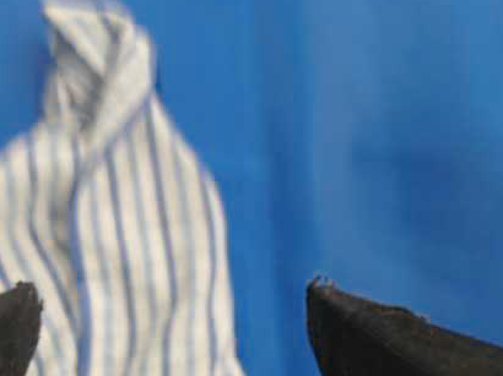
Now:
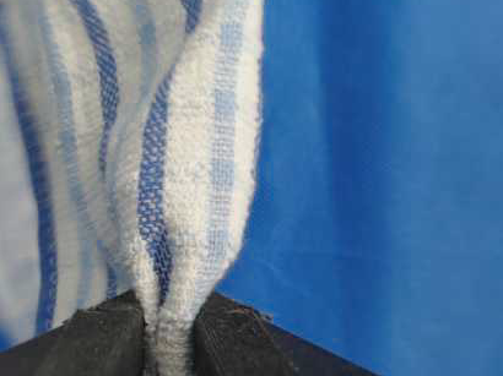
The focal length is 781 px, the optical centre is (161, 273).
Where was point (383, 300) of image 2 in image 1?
out of view
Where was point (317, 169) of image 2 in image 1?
out of view
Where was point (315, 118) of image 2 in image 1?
[279, 352]
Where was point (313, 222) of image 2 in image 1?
out of view
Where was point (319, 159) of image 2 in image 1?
[281, 375]
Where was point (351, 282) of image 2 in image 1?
out of view
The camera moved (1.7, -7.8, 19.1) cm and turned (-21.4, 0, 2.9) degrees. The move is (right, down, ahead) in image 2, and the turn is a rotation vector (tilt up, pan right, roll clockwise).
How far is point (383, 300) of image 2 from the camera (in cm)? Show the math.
Same point in image 1: out of view, so can't triangulate
Estimated depth ≈ 26.4 cm
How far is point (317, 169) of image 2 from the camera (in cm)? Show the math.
Same point in image 1: out of view, so can't triangulate
Estimated depth ≈ 26.3 cm
